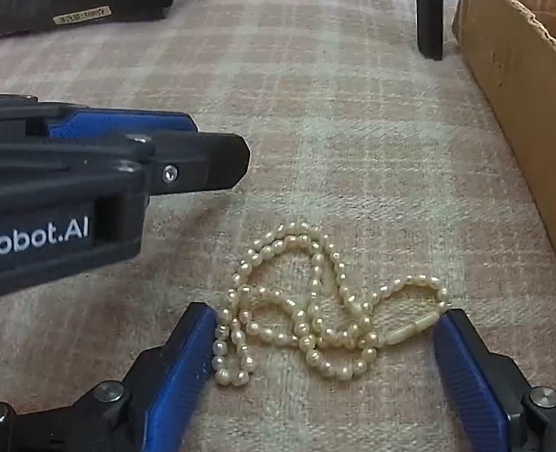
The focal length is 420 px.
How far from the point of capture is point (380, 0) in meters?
0.242

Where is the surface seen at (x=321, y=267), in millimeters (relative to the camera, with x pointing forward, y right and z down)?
(128, 13, 13)

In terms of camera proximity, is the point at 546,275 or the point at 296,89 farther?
the point at 296,89

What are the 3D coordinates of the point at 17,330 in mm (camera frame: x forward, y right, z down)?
(121, -91, 37)

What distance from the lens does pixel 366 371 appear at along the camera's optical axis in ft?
0.358

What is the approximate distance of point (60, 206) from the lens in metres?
0.065

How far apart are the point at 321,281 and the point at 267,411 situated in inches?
1.68

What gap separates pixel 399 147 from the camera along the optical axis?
0.523ft

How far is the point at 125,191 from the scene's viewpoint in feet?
0.246

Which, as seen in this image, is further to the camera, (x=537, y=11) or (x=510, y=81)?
(x=537, y=11)

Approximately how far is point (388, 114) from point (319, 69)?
45 mm

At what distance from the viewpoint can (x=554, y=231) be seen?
4.77 inches

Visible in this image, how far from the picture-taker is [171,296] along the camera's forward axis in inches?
4.99

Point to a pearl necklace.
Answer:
(319, 318)

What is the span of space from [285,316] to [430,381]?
0.046 meters

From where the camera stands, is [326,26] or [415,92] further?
[326,26]

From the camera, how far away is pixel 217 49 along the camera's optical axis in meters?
0.207

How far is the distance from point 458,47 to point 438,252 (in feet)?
0.464
